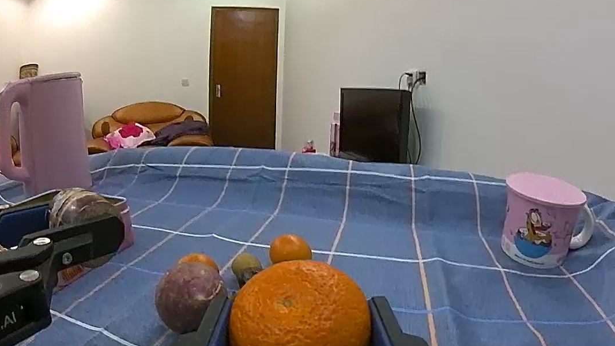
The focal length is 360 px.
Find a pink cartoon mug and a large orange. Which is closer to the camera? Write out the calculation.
Pink cartoon mug: pixel (544, 205), depth ~ 30.0 cm
Large orange: pixel (300, 317), depth ~ 9.7 cm
Compare the depths: 9.7 < 30.0
Closer: large orange
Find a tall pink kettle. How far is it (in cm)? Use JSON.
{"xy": [54, 151], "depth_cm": 49.0}
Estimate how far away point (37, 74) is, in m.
3.45
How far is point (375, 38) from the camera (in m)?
2.05
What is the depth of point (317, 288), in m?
0.10
